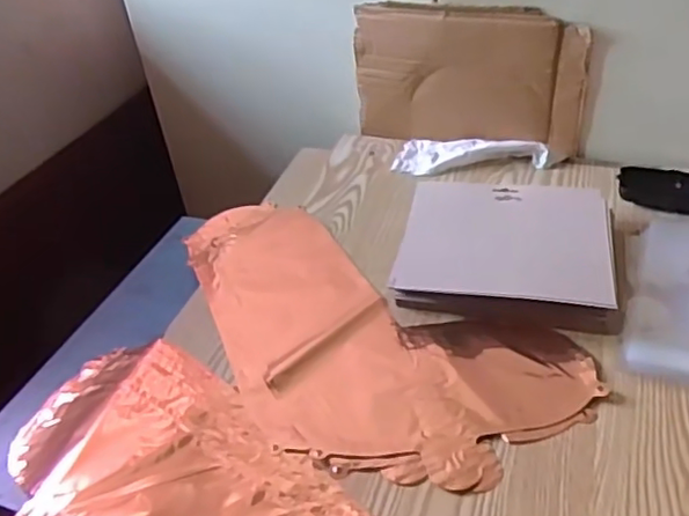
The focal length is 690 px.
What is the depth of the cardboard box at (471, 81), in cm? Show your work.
Opposite edges: (355, 62), (587, 89)
Real size ≈ 28.1 cm
Size in pixels = √((587 − 355)² + (89 − 62)²) = 234 px
Depth = focal length × real size / size in pixels = 690 × 28.1 / 234 = 82.9 cm
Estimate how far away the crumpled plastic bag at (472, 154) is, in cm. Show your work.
Opposite edges: (392, 163), (556, 160)
Real size ≈ 20.0 cm
Size in pixels = √((556 − 392)² + (163 − 160)²) = 164 px
Depth = focal length × real size / size in pixels = 690 × 20.0 / 164 = 84.1 cm
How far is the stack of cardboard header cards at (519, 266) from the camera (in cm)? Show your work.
Opposite edges: (396, 254), (618, 282)
Real size ≈ 21.9 cm
Size in pixels = √((618 − 396)² + (282 − 254)²) = 224 px
Depth = focal length × real size / size in pixels = 690 × 21.9 / 224 = 67.5 cm
